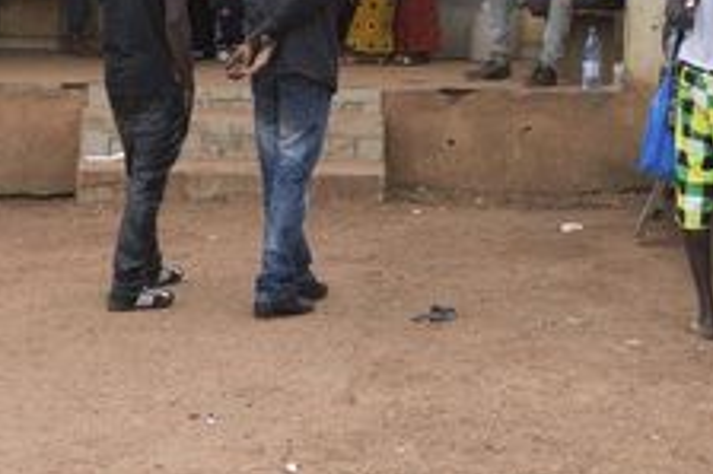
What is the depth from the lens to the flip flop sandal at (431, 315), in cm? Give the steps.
Opposite edges: (412, 316), (456, 316)
True size across the view ~ 17.6 cm
Apparent size = 456 - 412 = 44 px
Focal length ~ 1840 px
Depth = focal length * true size / apparent size = 1840 * 17.6 / 44 = 736.0 cm
